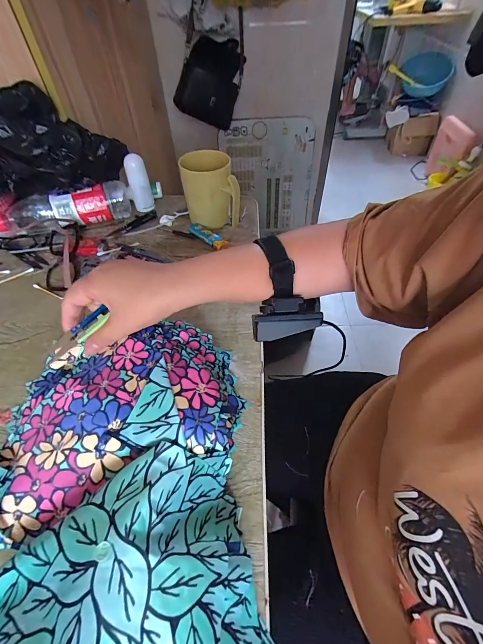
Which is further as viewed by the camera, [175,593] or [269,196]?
[269,196]

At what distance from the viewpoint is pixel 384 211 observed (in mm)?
283

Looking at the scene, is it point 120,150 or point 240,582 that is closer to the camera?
point 240,582

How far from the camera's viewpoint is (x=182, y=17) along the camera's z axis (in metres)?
0.953

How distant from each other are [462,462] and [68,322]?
32.0 centimetres

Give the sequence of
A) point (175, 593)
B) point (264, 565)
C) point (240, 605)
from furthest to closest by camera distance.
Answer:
point (264, 565) > point (240, 605) > point (175, 593)

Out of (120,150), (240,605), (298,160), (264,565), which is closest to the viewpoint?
(240,605)

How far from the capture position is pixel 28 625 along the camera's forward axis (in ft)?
0.603

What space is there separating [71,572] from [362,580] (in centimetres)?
23.9

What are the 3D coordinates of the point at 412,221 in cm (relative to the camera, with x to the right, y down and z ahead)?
(13.5, -8.0, 24.2)

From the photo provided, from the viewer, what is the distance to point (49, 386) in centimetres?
28.5

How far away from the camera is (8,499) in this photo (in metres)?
0.237

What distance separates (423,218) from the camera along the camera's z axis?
234 millimetres

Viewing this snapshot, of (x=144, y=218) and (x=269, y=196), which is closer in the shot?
(x=144, y=218)

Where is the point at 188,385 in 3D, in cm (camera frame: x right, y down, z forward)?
(-4.8, 5.7, 27.8)

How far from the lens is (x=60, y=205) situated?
51.7cm

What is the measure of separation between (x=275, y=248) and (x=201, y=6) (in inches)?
39.73

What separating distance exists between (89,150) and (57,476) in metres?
0.496

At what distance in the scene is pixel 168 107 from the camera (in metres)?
1.090

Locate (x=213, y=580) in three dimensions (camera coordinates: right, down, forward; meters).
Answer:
(-0.019, 0.176, 0.209)

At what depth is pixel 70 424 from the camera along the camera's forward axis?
0.256 meters

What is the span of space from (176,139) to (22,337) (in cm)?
109.9
